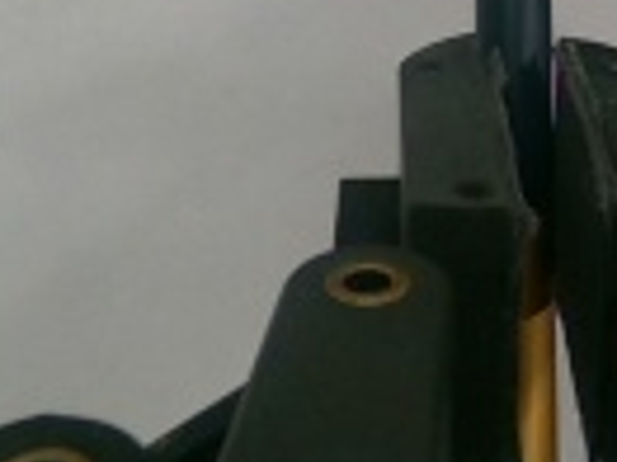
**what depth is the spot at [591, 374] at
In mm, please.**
~84 mm.

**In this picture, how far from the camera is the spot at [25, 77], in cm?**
~25.7 cm.

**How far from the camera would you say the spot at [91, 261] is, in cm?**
~22.1 cm.

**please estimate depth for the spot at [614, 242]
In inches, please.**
~3.1 in.

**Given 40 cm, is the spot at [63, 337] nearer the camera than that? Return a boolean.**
True

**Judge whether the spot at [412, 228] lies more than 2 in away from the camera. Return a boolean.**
True

